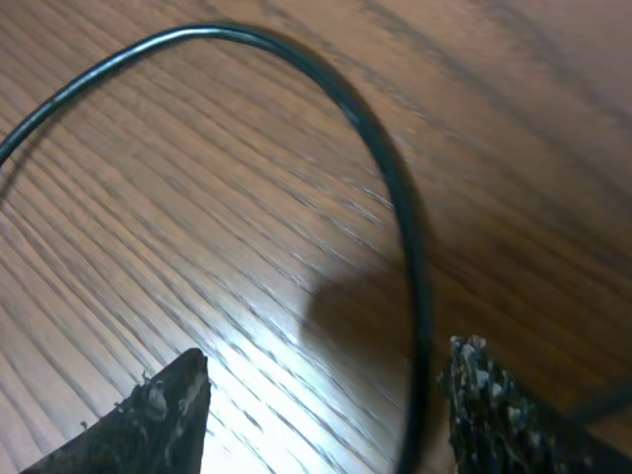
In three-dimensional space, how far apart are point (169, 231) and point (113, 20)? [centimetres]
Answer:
The distance is about 7.8 centimetres.
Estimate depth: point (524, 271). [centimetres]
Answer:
The camera is 10.5 centimetres from point (524, 271).
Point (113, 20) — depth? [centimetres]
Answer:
14.8 centimetres, roughly.
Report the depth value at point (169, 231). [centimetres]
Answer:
Its depth is about 13.7 centimetres.
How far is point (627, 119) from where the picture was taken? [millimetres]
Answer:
That's 99 millimetres.
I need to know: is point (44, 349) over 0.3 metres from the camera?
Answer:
No.
